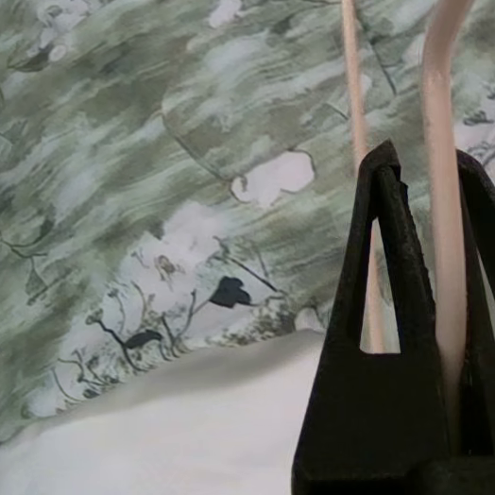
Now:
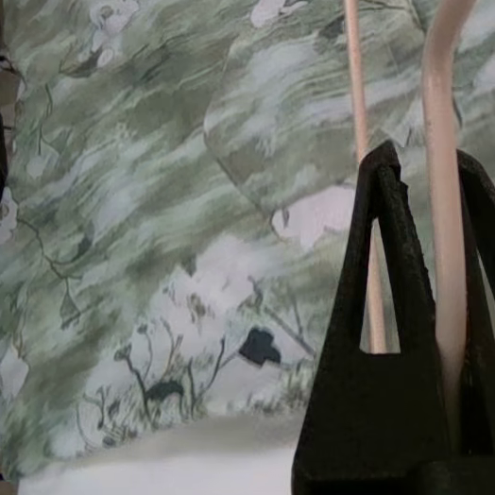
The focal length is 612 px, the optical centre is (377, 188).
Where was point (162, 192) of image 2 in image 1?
[124, 170]
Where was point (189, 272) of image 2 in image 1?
[157, 236]
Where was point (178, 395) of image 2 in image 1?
[156, 340]
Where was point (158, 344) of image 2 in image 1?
[129, 304]
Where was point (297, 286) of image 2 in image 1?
[259, 240]
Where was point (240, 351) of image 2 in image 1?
[211, 299]
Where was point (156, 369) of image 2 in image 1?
[130, 326]
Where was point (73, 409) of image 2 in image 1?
[49, 372]
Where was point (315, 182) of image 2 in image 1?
[270, 150]
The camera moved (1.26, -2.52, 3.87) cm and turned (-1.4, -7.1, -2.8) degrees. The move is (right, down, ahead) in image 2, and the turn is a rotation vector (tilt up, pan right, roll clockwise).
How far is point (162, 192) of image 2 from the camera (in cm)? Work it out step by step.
Same point in image 1: (124, 170)
Lens distortion: small
With the camera's turn undone = (124, 170) rotated by (1.4, 7.1, 2.8) degrees = (210, 146)
Parallax in x = 210 - 162 = 48 px
Pixels from centre = 210 - 377 = -167 px
Depth = (focal length * move right - pixels from centre * move ahead) / parallax = (612 * 1.26 - (-167) * 3.87) / 48 = (771.12 - (-646.29)) / 48 = 1417.41 / 48 = 29.5 cm
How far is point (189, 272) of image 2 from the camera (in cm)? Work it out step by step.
Same point in image 1: (157, 236)
Lens distortion: small
With the camera's turn undone = (157, 236) rotated by (1.4, 7.1, 2.8) degrees = (238, 211)
Parallax in y = 211 - 272 = -61 px
Pixels from centre = 211 - 188 = 23 px
Depth = (focal length * move down - pixels from centre * move ahead) / parallax = (612 * (-2.52) - 23 * 3.87) / (-61) = (-1542.24 - 89.01) / (-61) = -1631.25 / (-61) = 26.7 cm
